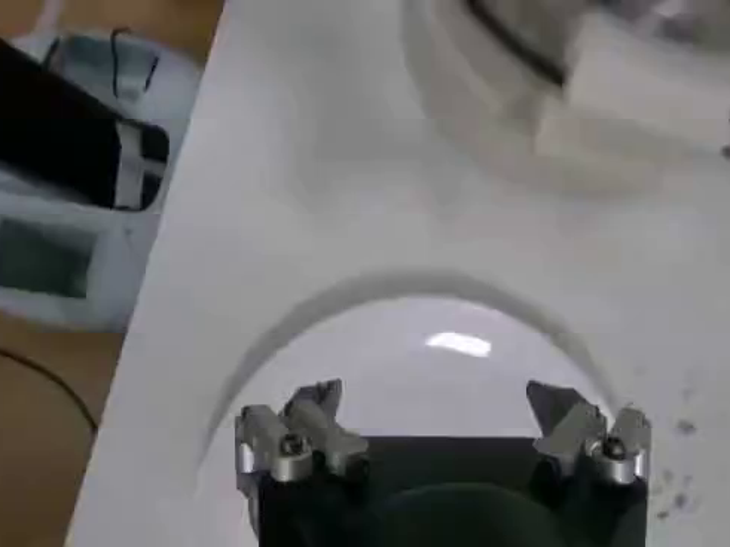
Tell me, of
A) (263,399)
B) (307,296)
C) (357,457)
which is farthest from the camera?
(307,296)

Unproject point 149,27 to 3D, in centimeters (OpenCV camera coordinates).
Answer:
(-53.1, -60.9, 128.0)

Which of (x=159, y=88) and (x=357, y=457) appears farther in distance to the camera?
(x=159, y=88)

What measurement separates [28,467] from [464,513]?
1.284 m

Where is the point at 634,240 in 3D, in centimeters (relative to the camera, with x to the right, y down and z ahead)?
(23.4, -2.9, 40.7)

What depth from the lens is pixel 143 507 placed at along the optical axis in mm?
358

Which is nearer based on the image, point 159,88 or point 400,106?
point 400,106

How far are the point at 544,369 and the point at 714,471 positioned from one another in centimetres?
17.2

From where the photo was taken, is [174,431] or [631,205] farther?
[631,205]

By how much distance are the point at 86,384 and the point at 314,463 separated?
118.3 centimetres

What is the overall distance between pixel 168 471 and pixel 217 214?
0.195 meters

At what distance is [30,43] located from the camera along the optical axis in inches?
39.80

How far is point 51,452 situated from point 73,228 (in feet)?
1.683

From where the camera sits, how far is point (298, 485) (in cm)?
12.1

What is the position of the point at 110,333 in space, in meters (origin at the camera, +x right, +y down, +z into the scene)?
(-0.558, 0.133, 1.138)

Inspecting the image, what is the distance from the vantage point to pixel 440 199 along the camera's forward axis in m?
0.411

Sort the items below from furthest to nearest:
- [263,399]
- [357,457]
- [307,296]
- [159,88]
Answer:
[159,88], [307,296], [263,399], [357,457]

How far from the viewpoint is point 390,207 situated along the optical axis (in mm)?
409

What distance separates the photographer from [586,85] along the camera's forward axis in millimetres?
215

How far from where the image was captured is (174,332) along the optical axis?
0.384 metres

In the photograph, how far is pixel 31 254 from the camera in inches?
38.19

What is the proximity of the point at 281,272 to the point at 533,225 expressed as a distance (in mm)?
212

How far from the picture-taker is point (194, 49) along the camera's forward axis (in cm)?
126.5
